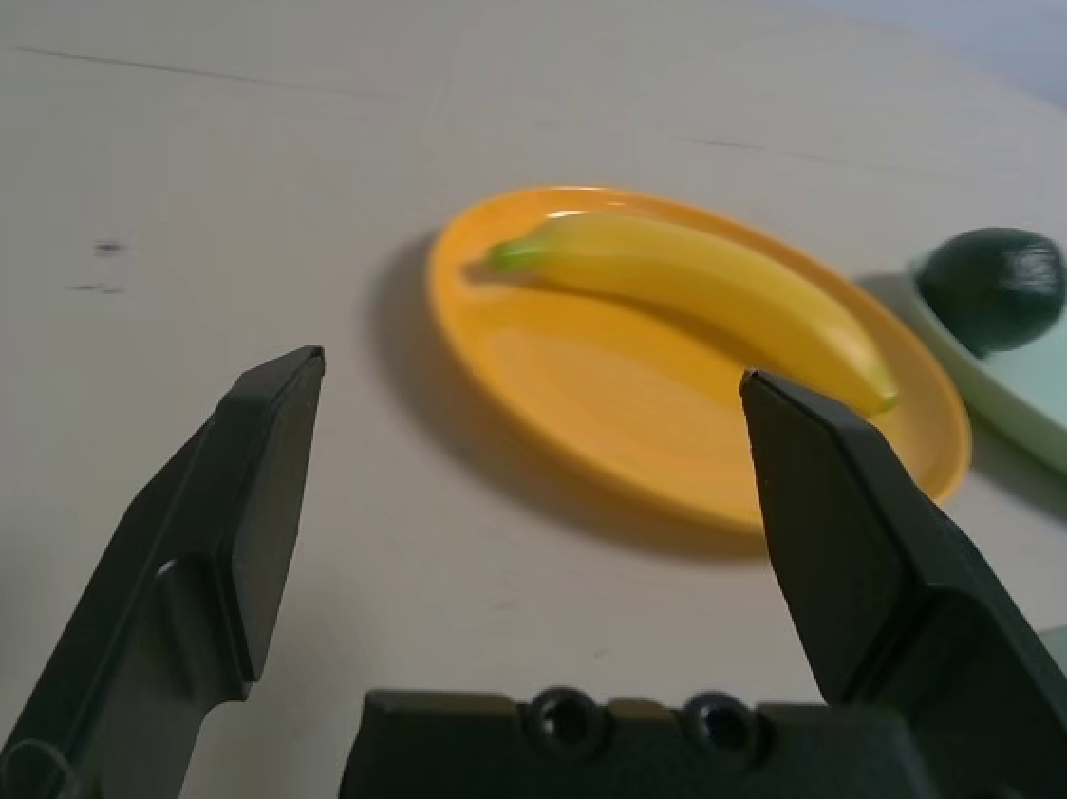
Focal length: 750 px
Suppose wrapping paper unrolled sideways across the frame reached the banana at (655,262) first and the dark green avocado at (993,281) second. Which edge, right or left, did it start at?
(a) left
(b) right
a
Which way does the banana at (655,262) slide in the picture if it's pulled toward the dark green avocado at (993,281), left or right?
(a) left
(b) right
b
